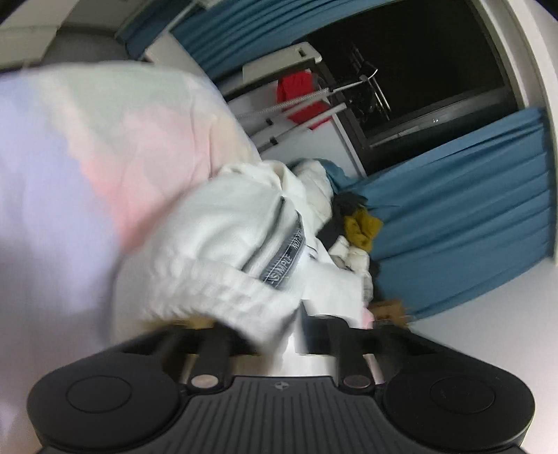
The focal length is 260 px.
### Tell me the distance between the camera and point 242,43. Reply in plain English.
Point 242,43 has a depth from the camera of 1.27 meters.

### Need depth of point 412,177 from the camera. Reply in plain English.
The scene depth at point 412,177 is 1.54 meters.

### Point 422,127 — depth? Reply in plain English.
The depth of point 422,127 is 1.61 meters.

### How far back from the lens is point 298,112? Reply in plain English.
The range from the camera to point 298,112 is 1.43 meters.

### Depth to point 327,140, please. Reply in plain English.
The z-distance from the camera to point 327,140 is 1.62 meters.

### Depth reading at point 432,42? Reply in plain English.
Seen from the camera, point 432,42 lies at a depth of 1.24 meters.

